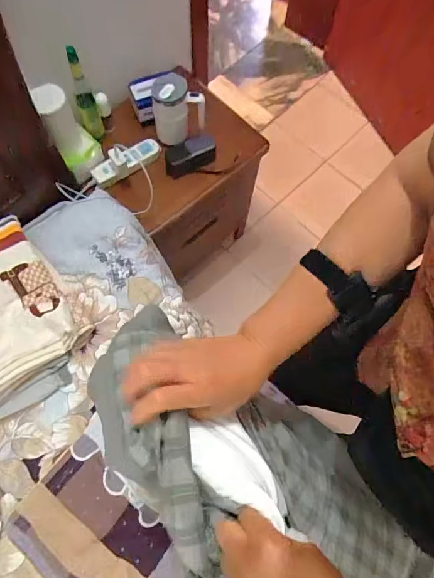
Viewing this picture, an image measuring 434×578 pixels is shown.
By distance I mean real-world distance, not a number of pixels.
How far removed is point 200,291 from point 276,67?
1323 mm

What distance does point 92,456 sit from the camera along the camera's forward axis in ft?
2.26

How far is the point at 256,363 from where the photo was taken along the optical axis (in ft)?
1.27

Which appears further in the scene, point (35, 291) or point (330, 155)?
point (330, 155)

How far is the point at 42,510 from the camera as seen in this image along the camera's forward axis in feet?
2.12

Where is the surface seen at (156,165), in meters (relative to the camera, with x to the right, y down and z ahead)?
(-0.169, -0.327, 1.062)

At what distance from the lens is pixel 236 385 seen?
14.73 inches

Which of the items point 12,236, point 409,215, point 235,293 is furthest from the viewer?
point 235,293

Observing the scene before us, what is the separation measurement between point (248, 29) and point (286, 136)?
84.8 cm

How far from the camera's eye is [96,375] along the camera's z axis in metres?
0.44

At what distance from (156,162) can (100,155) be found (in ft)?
0.48

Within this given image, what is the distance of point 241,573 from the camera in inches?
10.20

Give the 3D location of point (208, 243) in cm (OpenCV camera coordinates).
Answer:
(-3.7, -16.1, 146.1)

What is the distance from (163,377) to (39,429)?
0.52 metres

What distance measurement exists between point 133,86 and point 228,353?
951mm

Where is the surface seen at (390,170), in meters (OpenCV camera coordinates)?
(0.156, -0.103, 0.368)

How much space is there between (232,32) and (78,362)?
2.09 meters

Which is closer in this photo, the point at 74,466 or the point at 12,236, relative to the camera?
the point at 74,466

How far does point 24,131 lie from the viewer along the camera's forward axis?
0.84m

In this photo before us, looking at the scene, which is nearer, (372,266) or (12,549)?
(372,266)

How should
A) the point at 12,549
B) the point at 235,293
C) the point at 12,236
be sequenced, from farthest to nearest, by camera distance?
the point at 235,293 → the point at 12,236 → the point at 12,549

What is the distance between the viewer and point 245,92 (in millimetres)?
1910

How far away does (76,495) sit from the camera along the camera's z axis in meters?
0.66
